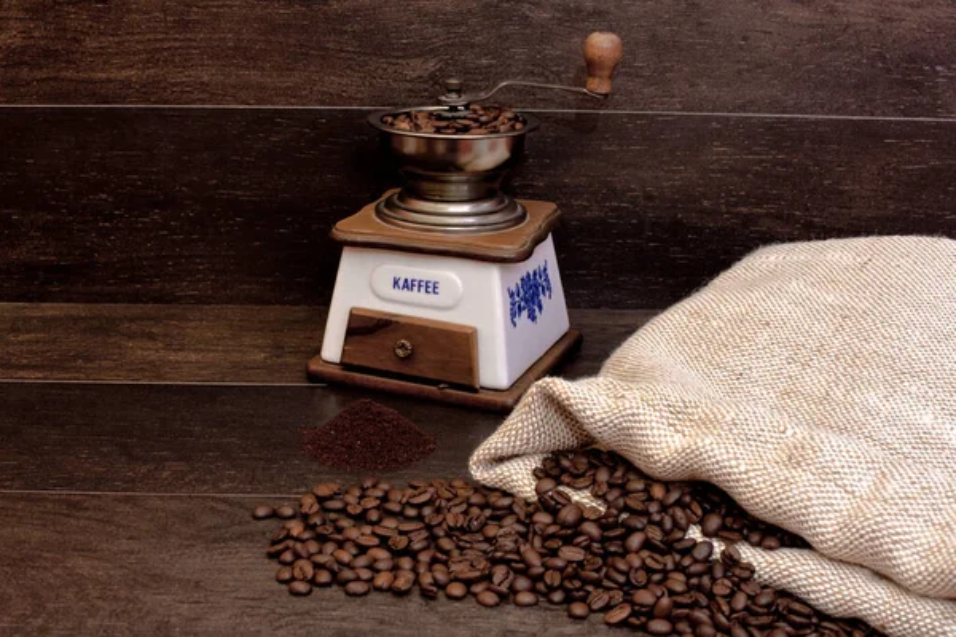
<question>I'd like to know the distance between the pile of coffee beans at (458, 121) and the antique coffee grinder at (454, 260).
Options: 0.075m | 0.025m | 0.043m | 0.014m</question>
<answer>0.075m</answer>
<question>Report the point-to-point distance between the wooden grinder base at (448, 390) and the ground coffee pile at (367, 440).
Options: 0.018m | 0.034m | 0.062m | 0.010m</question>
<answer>0.062m</answer>
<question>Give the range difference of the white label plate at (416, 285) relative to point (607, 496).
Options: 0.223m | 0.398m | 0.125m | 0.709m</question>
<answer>0.125m</answer>
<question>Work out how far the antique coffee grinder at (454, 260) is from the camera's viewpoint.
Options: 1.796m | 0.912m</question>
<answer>0.912m</answer>
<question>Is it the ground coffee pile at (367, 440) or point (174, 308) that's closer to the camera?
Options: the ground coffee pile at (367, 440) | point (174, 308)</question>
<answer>the ground coffee pile at (367, 440)</answer>
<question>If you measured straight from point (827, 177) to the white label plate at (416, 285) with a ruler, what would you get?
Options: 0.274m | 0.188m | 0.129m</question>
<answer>0.274m</answer>
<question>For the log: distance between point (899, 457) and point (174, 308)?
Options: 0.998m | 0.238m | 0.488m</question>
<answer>0.488m</answer>
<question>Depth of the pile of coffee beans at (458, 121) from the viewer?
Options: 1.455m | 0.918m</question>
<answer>0.918m</answer>
